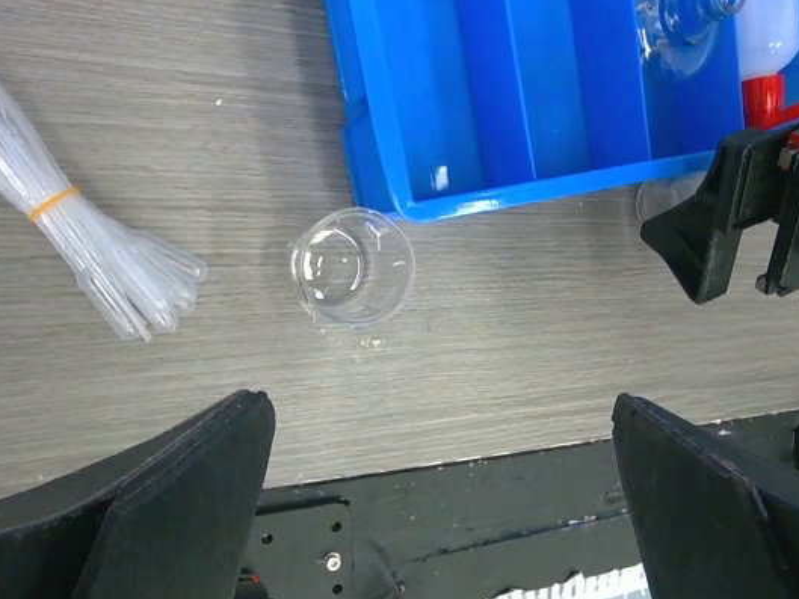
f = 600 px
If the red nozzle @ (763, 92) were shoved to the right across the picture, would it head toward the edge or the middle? the edge
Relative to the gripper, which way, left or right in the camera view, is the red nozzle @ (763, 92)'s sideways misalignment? right
